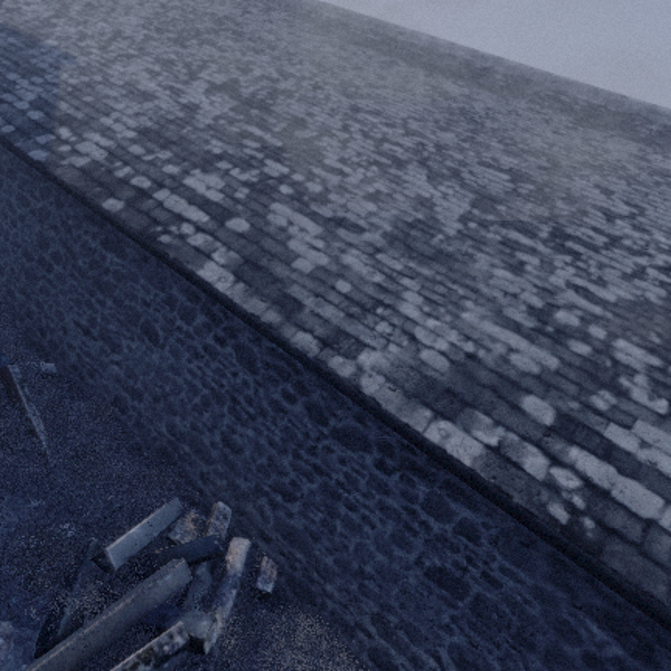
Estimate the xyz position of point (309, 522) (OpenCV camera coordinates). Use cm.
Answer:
(-34, 213, 607)

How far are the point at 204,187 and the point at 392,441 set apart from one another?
15.5 ft

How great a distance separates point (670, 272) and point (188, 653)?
741 centimetres

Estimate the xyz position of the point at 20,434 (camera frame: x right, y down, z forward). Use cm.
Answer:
(-380, 117, 581)

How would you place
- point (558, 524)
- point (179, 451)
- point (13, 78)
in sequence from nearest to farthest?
point (558, 524), point (179, 451), point (13, 78)

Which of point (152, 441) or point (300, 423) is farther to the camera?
point (152, 441)

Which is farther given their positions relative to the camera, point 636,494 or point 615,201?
point 615,201

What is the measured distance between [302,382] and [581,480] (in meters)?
2.98

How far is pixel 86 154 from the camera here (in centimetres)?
773

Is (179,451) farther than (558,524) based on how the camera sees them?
Yes

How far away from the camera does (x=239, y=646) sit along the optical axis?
511 centimetres

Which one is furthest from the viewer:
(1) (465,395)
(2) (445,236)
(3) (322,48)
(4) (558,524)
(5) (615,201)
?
(3) (322,48)

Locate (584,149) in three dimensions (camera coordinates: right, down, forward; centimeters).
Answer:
(454, -347, 930)

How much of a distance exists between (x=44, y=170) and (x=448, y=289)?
21.7 feet

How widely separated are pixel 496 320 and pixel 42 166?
24.0 feet

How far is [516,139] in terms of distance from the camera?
30.7 ft

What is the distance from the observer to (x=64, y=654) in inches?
162

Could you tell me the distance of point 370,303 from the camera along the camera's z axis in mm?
6344

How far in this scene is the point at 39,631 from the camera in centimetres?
450

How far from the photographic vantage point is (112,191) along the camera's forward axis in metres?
7.20

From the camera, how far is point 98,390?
7.34 meters

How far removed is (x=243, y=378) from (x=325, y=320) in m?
1.30

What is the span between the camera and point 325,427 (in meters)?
5.94
